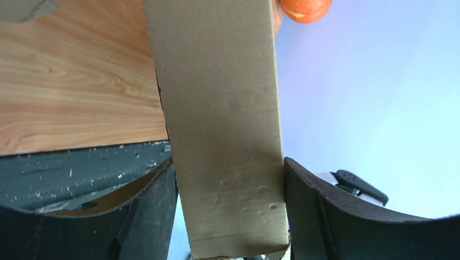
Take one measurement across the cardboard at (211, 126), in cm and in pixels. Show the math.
Physical span ~ 5.7 cm
Edges: (167, 130), (279, 122)
Span in pixels = sqrt((279 - 167)**2 + (130 - 122)**2) = 112 px
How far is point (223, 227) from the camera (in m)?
0.133
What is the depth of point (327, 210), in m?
0.077
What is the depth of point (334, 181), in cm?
56.9
